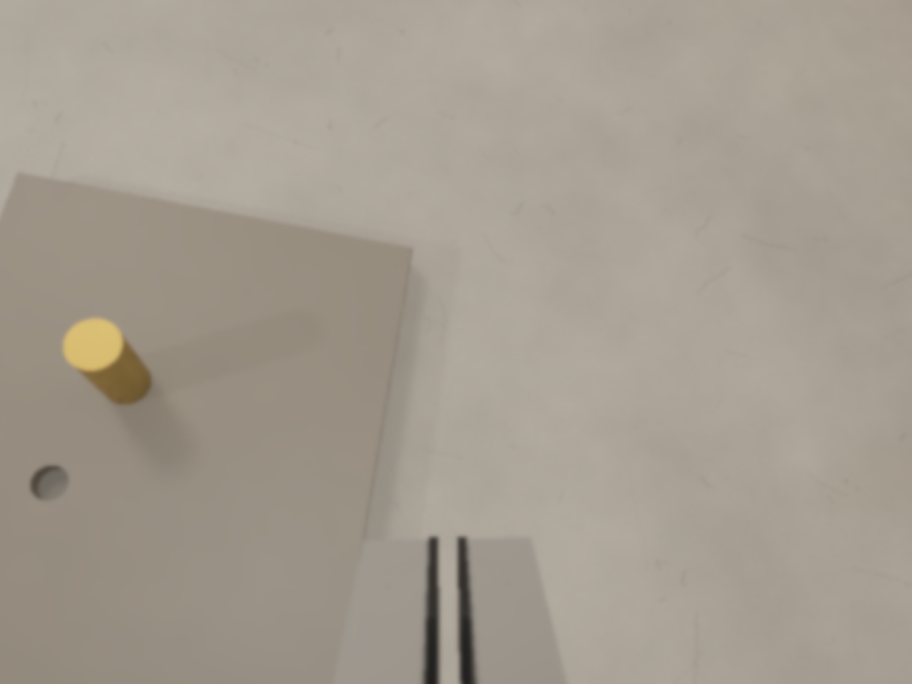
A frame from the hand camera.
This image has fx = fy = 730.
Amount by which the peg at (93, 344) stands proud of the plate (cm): 3.0 centimeters
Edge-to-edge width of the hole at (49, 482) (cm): 1.0 centimeters
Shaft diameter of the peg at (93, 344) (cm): 1.4 centimeters
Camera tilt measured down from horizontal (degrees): 67°
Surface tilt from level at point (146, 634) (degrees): 0°
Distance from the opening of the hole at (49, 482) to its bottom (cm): 0.6 centimeters
